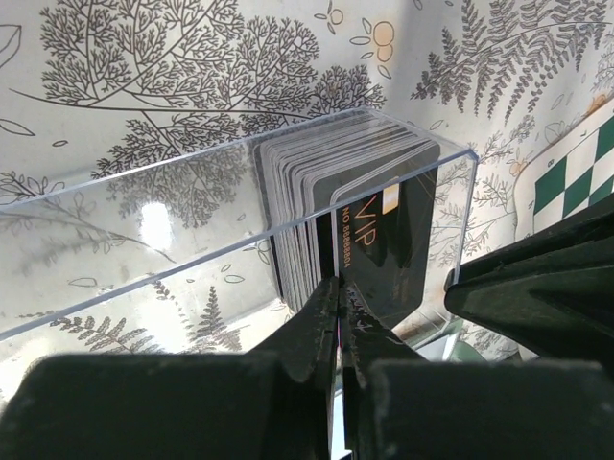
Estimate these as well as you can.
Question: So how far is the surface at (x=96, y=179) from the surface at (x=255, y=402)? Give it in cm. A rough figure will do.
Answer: ~13 cm

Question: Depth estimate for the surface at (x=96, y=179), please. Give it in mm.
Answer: Maybe 145 mm.

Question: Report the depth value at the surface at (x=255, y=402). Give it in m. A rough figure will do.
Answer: It's about 0.03 m away.

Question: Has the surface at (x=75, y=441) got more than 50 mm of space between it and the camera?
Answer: no

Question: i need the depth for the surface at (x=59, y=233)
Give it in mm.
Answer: Somewhere near 148 mm.

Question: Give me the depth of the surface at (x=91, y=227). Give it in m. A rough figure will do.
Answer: About 0.15 m.

